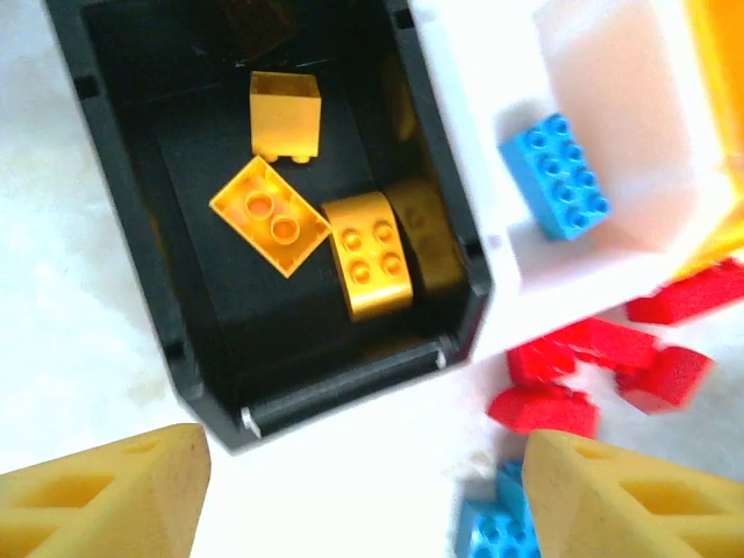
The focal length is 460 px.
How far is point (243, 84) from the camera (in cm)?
22.9
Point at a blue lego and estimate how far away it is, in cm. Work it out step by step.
Location: (556, 176)
Opposite edges: (529, 128), (584, 232)
Apparent size = √((584 − 529)² + (232 − 128)²) = 118 px
True size ≈ 6.3 cm
Distance from the camera = focal length × true size ÷ apparent size = 460 × 6.3 ÷ 118 = 24.6 cm
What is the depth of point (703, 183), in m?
0.202
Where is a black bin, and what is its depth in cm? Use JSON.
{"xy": [151, 266], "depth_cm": 15.0}
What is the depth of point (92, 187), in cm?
21.7
